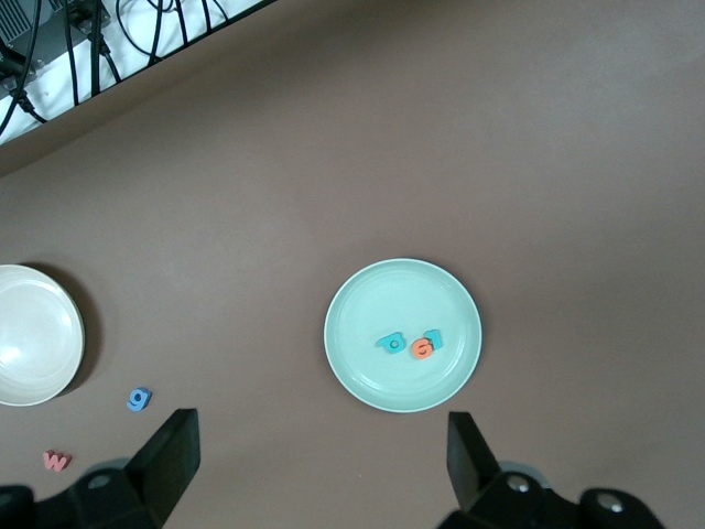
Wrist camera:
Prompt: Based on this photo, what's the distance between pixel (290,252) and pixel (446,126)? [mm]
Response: That's roughly 261 mm.

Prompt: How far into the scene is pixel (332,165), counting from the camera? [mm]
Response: 558 mm or so.

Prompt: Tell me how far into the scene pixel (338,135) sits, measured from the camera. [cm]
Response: Depth: 55 cm.

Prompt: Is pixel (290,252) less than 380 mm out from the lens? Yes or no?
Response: no

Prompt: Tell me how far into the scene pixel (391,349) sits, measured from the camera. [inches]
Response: Estimated at 22 in.

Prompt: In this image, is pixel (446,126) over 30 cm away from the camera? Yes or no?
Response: yes

